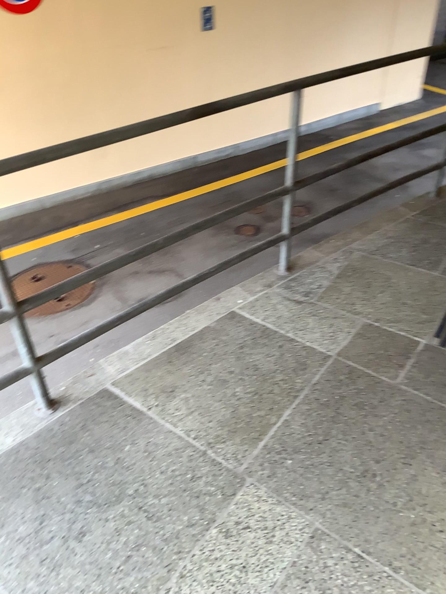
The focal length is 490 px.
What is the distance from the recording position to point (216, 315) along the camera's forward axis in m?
2.30

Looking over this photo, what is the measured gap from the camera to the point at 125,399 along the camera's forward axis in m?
1.89

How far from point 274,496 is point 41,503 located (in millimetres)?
732

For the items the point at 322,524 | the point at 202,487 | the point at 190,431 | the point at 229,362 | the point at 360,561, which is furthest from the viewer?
the point at 229,362

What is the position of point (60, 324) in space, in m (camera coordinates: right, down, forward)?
(-1.18, 0.25, 3.60)

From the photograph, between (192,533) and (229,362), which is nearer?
(192,533)

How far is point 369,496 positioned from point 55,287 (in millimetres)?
1203

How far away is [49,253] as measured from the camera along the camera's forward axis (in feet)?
14.1

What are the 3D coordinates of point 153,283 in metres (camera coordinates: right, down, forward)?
(-0.56, -0.06, 4.00)

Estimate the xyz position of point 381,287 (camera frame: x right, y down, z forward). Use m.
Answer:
(0.79, -0.01, 2.43)

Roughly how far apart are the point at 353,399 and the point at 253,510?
60cm

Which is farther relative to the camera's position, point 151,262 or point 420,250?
point 151,262

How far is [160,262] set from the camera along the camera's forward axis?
4.30 meters

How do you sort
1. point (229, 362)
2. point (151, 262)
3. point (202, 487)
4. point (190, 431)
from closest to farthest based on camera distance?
1. point (202, 487)
2. point (190, 431)
3. point (229, 362)
4. point (151, 262)

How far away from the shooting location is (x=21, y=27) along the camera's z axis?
4273mm

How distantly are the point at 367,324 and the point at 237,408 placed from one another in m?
0.76

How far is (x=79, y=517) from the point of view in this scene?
1.50 meters

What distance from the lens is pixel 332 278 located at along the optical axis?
2516mm

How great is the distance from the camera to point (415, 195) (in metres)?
3.04

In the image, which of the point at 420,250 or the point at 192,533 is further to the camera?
the point at 420,250

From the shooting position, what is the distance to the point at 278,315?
227 cm

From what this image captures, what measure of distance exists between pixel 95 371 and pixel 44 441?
352 millimetres

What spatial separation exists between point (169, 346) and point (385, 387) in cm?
90
